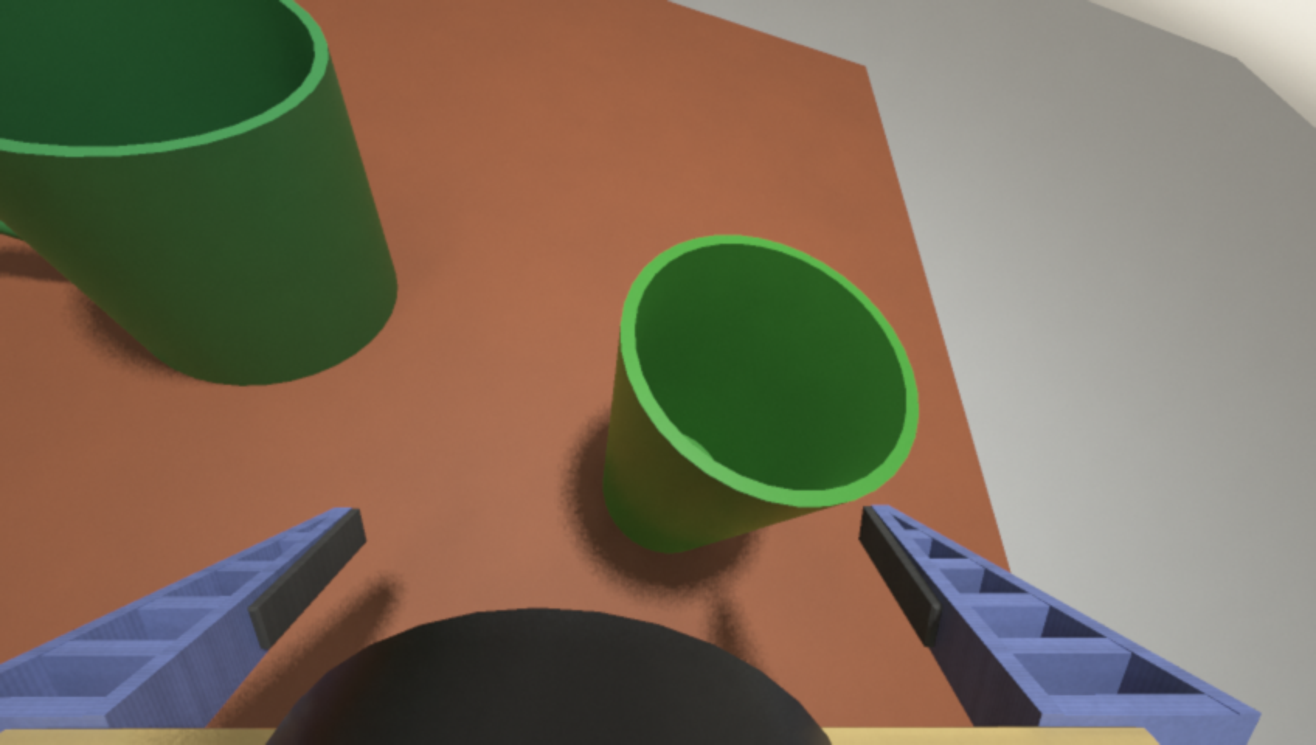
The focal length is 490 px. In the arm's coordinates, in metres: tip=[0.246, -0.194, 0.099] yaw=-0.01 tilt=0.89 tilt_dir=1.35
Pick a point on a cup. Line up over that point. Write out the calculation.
Cup: at (748, 395)
Going straight down, the gripper lands at: (572, 584)
Offset right in the picture ≈ 0.050 m
Offset up in the picture ≈ 0.055 m
Picture right, in the arm's axes = (cos(yaw), sin(yaw)) = (cos(-0.01), sin(-0.01)) = (1.000, -0.010)
Picture up, in the arm's axes = (-sin(yaw), cos(yaw)) = (0.010, 1.000)
Move = offset right * picture right + offset up * picture up = 0.050 * (1.000, -0.010) + 0.055 * (0.010, 1.000) = (0.051, 0.054) m
New position = tip + move = (0.246, -0.194) + (0.051, 0.054) = (0.297, -0.140) m
Distance to move = sqrt(0.051^2 + 0.054^2) = 0.074 m
Lined up to begin with (within 0.02 m)? 0.074 >= 0.02, so no
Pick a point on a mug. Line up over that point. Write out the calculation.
Mug: at (207, 214)
Going straight down, the gripper lands at: (572, 584)
Offset right in the picture ≈ -0.099 m
Offset up in the picture ≈ 0.067 m
Picture right, in the arm's axes = (cos(yaw), sin(yaw)) = (cos(-0.01), sin(-0.01)) = (1.000, -0.010)
Picture up, in the arm's axes = (-sin(yaw), cos(yaw)) = (0.010, 1.000)
Move = offset right * picture right + offset up * picture up = -0.099 * (1.000, -0.010) + 0.067 * (0.010, 1.000) = (-0.098, 0.068) m
New position = tip + move = (0.246, -0.194) + (-0.098, 0.068) = (0.148, -0.126) m
Distance to move = sqrt((-0.098)^2 + 0.068^2) = 0.119 m
Lined up to begin with (within 0.02 m)? 0.119 >= 0.02, so no
